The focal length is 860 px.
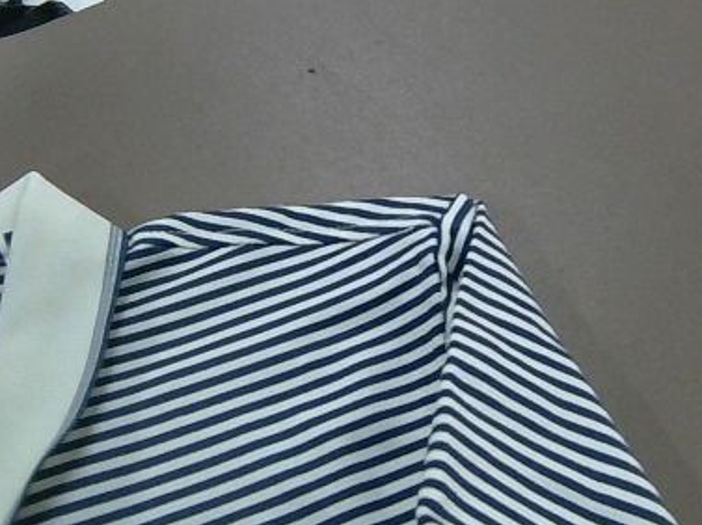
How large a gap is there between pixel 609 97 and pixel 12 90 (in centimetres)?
23.6

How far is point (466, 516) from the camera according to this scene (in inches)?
9.29

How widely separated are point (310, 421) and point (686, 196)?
155mm

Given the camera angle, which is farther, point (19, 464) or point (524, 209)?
point (524, 209)

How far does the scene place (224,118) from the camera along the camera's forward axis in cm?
33.4

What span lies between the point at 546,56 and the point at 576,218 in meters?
0.075

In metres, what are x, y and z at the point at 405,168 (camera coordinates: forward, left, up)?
(0.318, -0.020, 0.035)

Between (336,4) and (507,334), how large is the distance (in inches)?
6.58

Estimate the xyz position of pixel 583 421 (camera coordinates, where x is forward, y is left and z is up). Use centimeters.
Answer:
(25.0, -6.7, -4.6)

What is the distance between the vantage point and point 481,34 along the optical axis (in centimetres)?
34.5

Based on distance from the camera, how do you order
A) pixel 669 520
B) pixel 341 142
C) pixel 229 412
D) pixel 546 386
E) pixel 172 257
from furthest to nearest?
pixel 341 142
pixel 172 257
pixel 229 412
pixel 546 386
pixel 669 520

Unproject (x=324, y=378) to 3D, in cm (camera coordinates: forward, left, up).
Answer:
(28.1, 0.8, -3.8)

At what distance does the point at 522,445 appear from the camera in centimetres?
24.7

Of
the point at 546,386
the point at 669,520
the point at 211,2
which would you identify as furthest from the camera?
the point at 211,2

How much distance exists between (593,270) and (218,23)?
0.601ft

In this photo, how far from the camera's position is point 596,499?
0.775 feet

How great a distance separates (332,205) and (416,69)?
0.071 metres

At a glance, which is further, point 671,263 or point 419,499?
point 671,263

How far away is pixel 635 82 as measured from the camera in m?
0.329

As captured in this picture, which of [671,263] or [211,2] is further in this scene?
[211,2]

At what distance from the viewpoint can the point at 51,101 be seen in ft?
1.125

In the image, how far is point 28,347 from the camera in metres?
0.286

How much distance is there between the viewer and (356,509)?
0.260 meters
